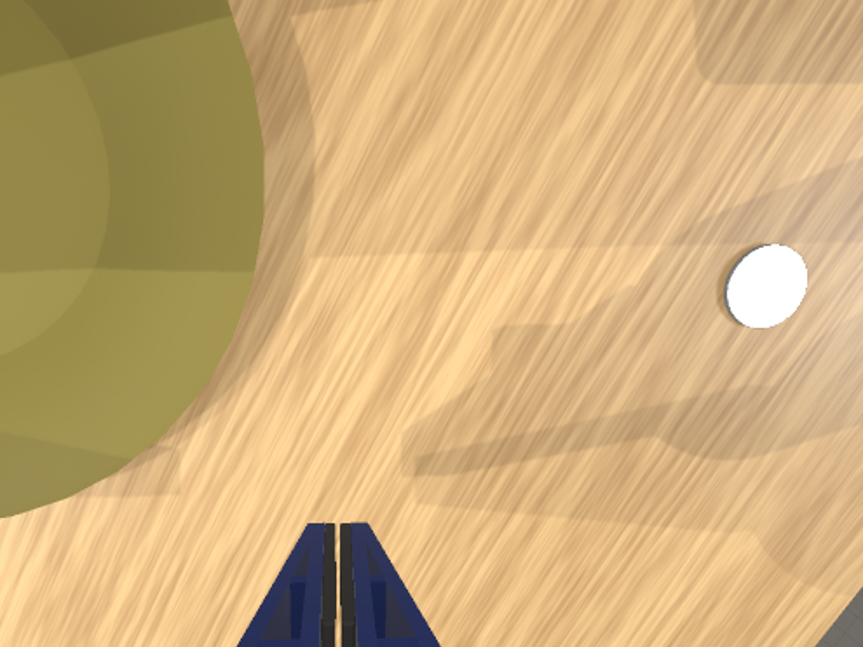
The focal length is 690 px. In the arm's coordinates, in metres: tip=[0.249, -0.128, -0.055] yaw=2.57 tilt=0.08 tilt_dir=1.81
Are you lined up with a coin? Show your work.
Coin: at (764, 286)
Going straight down, the gripper lands at: (329, 478)
Offset right in the image ≈ 0.114 m
Offset up in the image ≈ 0.052 m
Image right, in the arm's axes = (cos(yaw), sin(yaw)) = (cos(2.57), sin(2.57)) = (-0.841, 0.541)
Image up, in the arm's axes = (-sin(yaw), cos(yaw)) = (-0.541, -0.841)
Move = offset right × image right + offset up × image up = 0.114 × (-0.841, 0.541) + 0.052 × (-0.541, -0.841) = (-0.124, 0.018) m
Goal = tip + move = (0.249, -0.128) + (-0.124, 0.018) = (0.125, -0.110) m
Distance to move = √((-0.124)² + 0.018²) = 0.125 m
Lined up (within 0.02 m)? 0.125 ≥ 0.02, so no
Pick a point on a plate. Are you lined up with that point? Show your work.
Plate: at (14, 245)
Going straight down, the gripper lands at: (329, 478)
Offset right in the image ≈ -0.073 m
Offset up in the image ≈ 0.062 m
Image right, in the arm's axes = (cos(yaw), sin(yaw)) = (cos(2.57), sin(2.57)) = (-0.841, 0.541)
Image up, in the arm's axes = (-sin(yaw), cos(yaw)) = (-0.541, -0.841)
Move = offset right × image right + offset up × image up = -0.073 × (-0.841, 0.541) + 0.062 × (-0.541, -0.841) = (0.028, -0.092) m
Goal = tip + move = (0.249, -0.128) + (0.028, -0.092) = (0.277, -0.220) m
Distance to move = √(0.028² + (-0.092)²) = 0.096 m
Lined up (within 0.02 m)? 0.096 ≥ 0.02, so no
